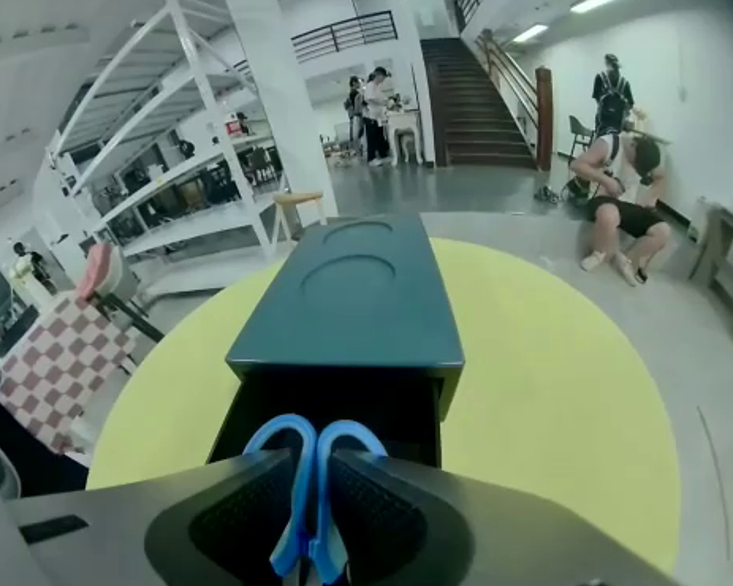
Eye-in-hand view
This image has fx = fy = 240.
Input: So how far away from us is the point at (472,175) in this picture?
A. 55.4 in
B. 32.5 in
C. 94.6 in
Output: C. 94.6 in
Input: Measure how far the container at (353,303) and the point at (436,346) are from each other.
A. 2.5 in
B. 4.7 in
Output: A. 2.5 in
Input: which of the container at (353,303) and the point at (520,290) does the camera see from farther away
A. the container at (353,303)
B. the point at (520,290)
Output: B. the point at (520,290)
